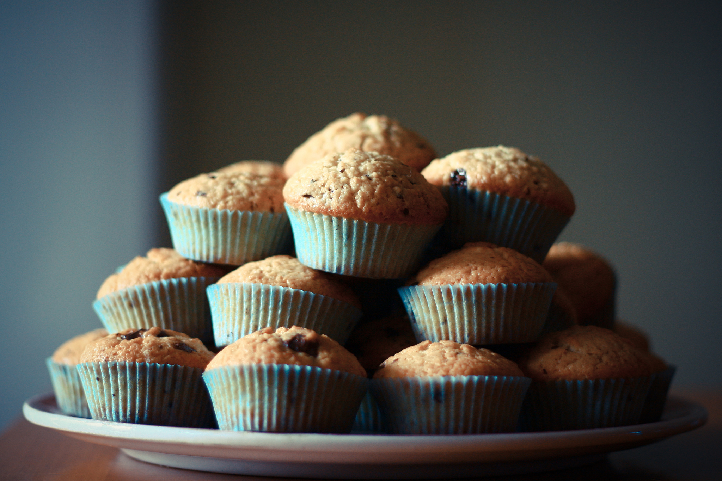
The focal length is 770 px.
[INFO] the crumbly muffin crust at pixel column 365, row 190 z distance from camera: 13.6 inches
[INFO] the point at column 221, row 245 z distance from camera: 15.2 inches
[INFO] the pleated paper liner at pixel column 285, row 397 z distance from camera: 11.7 inches
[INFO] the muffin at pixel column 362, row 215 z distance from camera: 13.6 inches
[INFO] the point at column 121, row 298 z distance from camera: 15.2 inches
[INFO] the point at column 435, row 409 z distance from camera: 12.2 inches
